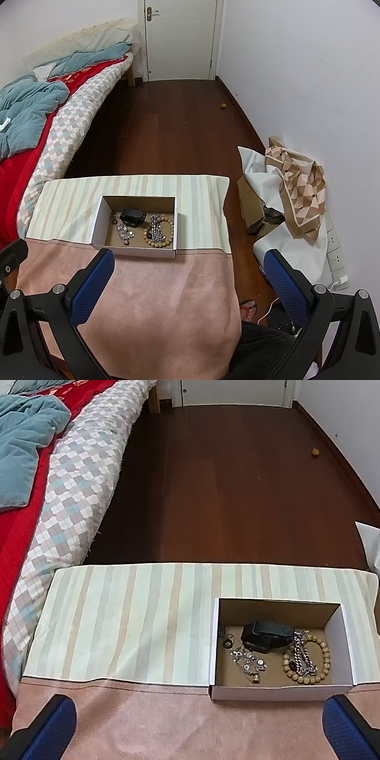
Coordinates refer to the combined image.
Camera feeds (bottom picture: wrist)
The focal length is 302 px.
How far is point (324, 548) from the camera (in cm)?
111.2
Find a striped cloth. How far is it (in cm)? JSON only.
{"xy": [127, 619], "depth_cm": 45.9}
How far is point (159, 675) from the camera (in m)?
0.41
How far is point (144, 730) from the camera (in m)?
0.37
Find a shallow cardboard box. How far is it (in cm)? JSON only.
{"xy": [340, 639], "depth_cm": 37.4}
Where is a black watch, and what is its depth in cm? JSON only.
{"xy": [267, 636], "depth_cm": 39.1}
